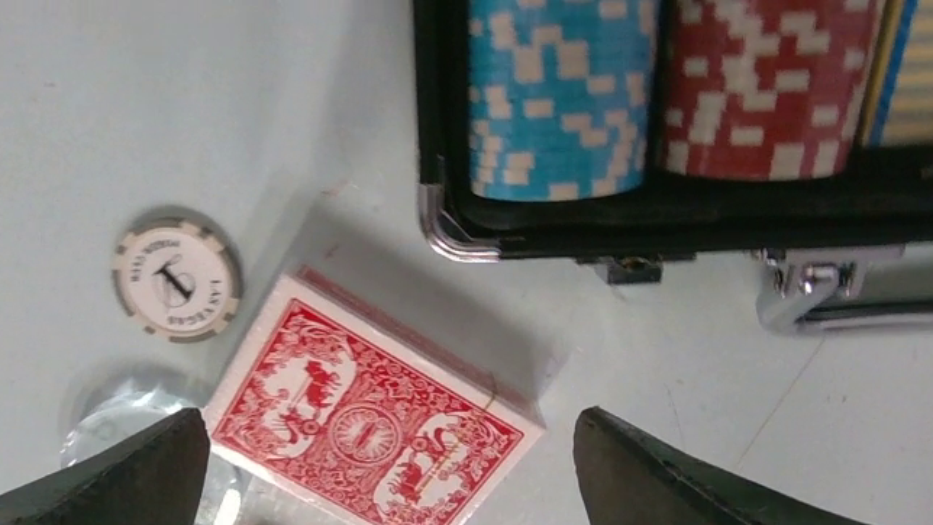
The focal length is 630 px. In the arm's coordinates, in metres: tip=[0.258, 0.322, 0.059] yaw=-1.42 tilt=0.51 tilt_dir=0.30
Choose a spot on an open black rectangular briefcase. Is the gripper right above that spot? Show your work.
Open black rectangular briefcase: at (699, 215)
Going straight down, the gripper lands at: (398, 366)
Offset right in the picture ≈ 0.068 m
Offset up in the picture ≈ 0.047 m
Picture right, in the arm's axes = (cos(yaw), sin(yaw)) = (cos(-1.42), sin(-1.42)) = (0.150, -0.989)
Picture up, in the arm's axes = (-sin(yaw), cos(yaw)) = (0.989, 0.150)
Move = offset right × picture right + offset up × picture up = 0.068 × (0.150, -0.989) + 0.047 × (0.989, 0.150) = (0.057, -0.060) m
Goal = tip + move = (0.258, 0.322) + (0.057, -0.060) = (0.315, 0.262) m
Distance to move = √(0.057² + (-0.060)²) = 0.083 m
Lined up (within 0.02 m)? 0.083 ≥ 0.02, so no
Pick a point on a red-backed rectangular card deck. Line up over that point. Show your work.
Red-backed rectangular card deck: at (373, 435)
Going straight down, the gripper lands at: (398, 366)
Offset right in the picture ≈ -0.009 m
Offset up in the picture ≈ -0.023 m
Picture right, in the arm's axes = (cos(yaw), sin(yaw)) = (cos(-1.42), sin(-1.42)) = (0.150, -0.989)
Picture up, in the arm's axes = (-sin(yaw), cos(yaw)) = (0.989, 0.150)
Move = offset right × picture right + offset up × picture up = -0.009 × (0.150, -0.989) + (-0.023) × (0.989, 0.150) = (-0.024, 0.005) m
Goal = tip + move = (0.258, 0.322) + (-0.024, 0.005) = (0.234, 0.327) m
Distance to move = √((-0.024)² + 0.005²) = 0.025 m
Lined up already (within 0.02 m)? 0.025 ≥ 0.02, so no
